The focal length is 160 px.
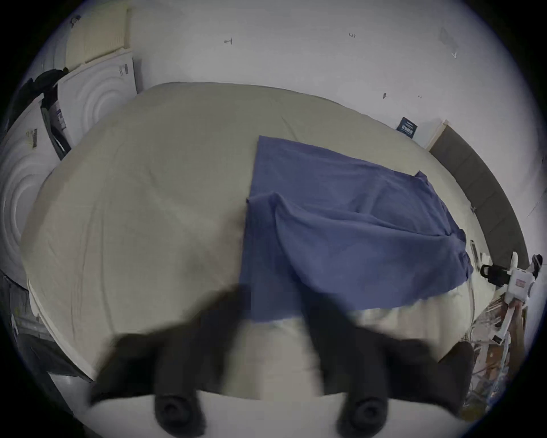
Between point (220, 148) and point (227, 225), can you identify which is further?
point (220, 148)

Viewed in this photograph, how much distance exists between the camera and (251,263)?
6.66 inches

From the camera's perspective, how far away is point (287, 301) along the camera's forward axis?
14.3cm

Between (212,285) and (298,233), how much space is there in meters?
0.11

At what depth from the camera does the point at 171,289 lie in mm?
138

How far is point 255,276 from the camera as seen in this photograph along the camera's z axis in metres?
0.16

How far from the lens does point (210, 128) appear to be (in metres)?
0.30

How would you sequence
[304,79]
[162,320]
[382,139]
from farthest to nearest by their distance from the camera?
[304,79], [382,139], [162,320]

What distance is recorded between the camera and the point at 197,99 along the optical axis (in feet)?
1.39

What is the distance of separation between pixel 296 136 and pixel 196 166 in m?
0.23

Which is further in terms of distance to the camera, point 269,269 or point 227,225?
point 227,225

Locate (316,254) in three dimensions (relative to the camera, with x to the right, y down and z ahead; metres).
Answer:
(0.048, 0.039, 0.174)

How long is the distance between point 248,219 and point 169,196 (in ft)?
0.40

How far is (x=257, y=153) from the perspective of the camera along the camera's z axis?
27.2 cm

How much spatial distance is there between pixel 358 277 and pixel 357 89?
107.0 centimetres

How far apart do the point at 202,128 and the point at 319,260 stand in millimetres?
348

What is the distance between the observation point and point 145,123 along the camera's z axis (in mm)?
299

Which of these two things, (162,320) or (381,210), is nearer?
(162,320)

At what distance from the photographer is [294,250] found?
0.560 ft

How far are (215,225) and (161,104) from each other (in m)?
0.57

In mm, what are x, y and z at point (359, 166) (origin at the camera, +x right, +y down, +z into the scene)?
(191, -117, 314)

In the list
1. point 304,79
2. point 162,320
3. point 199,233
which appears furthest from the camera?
point 304,79

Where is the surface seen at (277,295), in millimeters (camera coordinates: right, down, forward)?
(4, 74, 146)
